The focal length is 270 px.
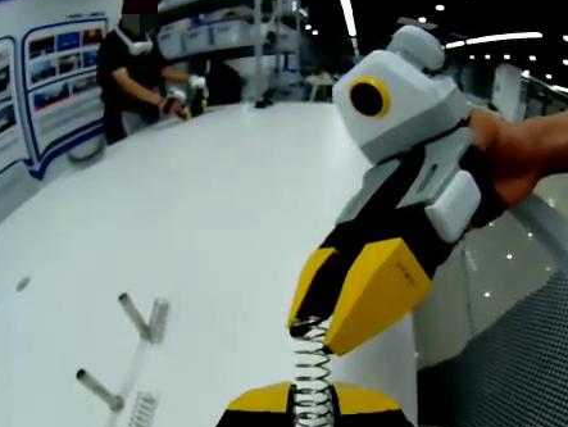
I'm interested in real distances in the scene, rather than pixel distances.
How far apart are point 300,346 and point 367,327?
15.2 centimetres

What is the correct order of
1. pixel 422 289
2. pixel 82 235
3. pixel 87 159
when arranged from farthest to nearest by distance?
pixel 87 159, pixel 82 235, pixel 422 289

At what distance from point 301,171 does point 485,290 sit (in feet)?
1.432

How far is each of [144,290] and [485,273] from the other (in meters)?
0.379

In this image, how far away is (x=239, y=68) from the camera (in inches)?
86.73

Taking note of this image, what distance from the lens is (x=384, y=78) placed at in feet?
0.451

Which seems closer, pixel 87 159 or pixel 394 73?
pixel 394 73

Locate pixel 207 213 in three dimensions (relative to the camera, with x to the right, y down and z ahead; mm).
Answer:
(-127, -2, 438)

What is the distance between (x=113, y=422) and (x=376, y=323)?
238mm

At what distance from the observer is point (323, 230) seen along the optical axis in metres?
0.382

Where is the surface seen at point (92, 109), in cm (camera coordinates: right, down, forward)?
(-173.5, -101.9, 190.6)

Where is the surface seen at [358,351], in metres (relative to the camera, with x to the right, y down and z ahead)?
(0.066, 0.122, 0.213)

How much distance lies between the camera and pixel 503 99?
447.2 centimetres

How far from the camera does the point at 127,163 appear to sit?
0.765 m

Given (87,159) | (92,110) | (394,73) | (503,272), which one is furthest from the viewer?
(92,110)

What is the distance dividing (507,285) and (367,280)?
0.191m

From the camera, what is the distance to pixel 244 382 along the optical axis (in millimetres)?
193

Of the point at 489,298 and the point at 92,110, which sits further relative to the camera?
the point at 92,110

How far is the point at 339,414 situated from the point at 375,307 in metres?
0.042

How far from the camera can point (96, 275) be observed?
317mm

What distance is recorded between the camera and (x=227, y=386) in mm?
190

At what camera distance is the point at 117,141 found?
1169mm
